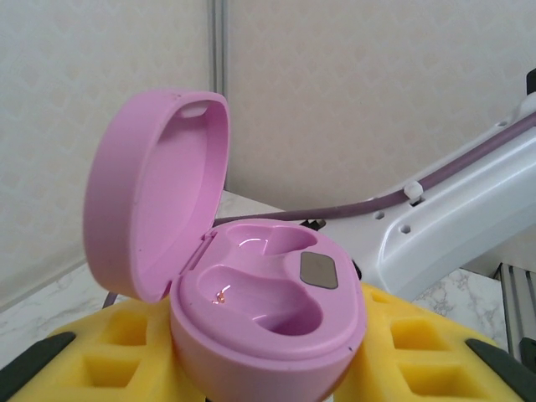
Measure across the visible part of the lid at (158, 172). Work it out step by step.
Real size ≈ 3.9 cm
Edge pixels: (124, 294), (181, 92)
Size in the image = √((181 − 124)² + (294 − 92)²) = 210 px
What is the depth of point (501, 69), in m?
0.564
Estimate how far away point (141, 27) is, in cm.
60.8
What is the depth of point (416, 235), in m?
0.174
